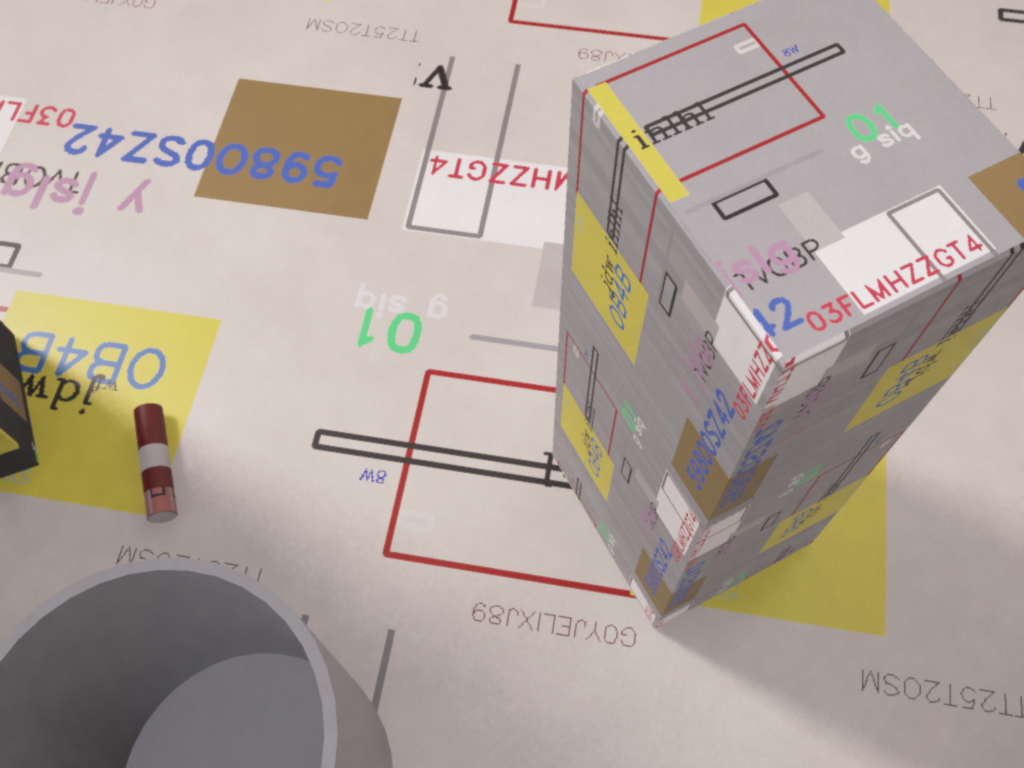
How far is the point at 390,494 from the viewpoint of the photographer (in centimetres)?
36.2

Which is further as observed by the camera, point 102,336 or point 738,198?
point 102,336

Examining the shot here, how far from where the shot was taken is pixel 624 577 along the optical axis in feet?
1.13

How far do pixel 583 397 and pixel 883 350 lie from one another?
11.6 cm

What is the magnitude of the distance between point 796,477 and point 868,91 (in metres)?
0.10

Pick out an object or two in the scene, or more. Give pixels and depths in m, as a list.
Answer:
- box (766, 281): 0.173 m

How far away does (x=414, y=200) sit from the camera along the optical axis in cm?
42.0

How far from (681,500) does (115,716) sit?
18.4cm

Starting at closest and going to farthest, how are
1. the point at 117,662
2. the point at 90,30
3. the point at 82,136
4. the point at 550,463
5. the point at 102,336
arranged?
the point at 117,662 < the point at 550,463 < the point at 102,336 < the point at 82,136 < the point at 90,30

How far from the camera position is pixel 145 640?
0.29 m

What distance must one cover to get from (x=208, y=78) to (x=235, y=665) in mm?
264

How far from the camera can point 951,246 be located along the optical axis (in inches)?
6.90

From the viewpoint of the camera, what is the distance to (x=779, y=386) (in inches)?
6.82

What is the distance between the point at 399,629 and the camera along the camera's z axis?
340 millimetres

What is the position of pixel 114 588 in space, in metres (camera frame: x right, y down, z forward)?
(-0.099, 0.051, 0.248)

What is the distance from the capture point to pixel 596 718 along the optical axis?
1.070ft

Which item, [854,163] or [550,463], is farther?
[550,463]

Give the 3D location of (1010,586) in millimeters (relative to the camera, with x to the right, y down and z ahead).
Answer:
(171, 69, 343)
